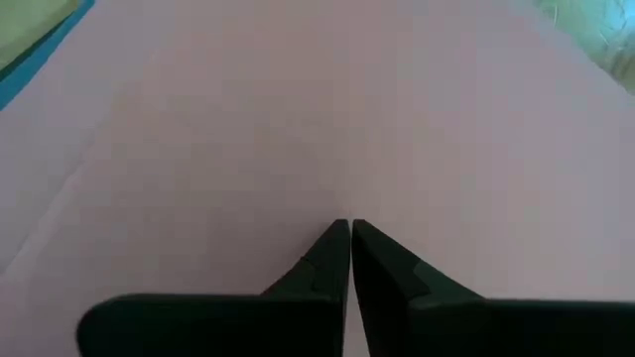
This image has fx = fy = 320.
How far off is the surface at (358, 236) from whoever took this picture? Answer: Roughly 0.090 m.
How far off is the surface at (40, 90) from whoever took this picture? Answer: Roughly 0.093 m.
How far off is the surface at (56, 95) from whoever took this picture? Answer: Roughly 0.095 m.
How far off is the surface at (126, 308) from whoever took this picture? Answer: Roughly 0.034 m.
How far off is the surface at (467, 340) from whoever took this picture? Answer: Roughly 0.038 m.
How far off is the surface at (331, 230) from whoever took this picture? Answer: Roughly 0.095 m.
